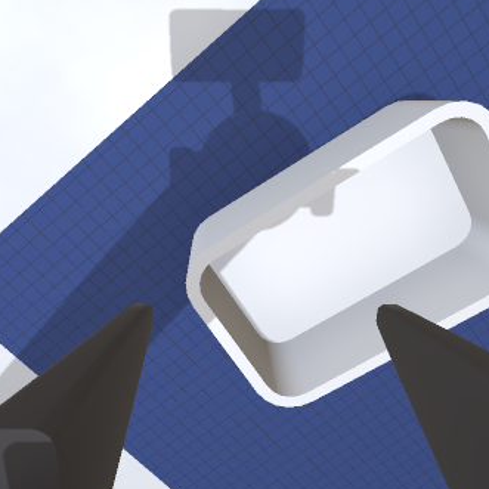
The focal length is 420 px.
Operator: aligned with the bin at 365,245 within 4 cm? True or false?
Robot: False
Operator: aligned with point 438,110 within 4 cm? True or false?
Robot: False
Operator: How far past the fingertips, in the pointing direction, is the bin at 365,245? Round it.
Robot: Roughly 15 cm
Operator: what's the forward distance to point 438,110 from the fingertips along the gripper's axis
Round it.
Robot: Roughly 9 cm
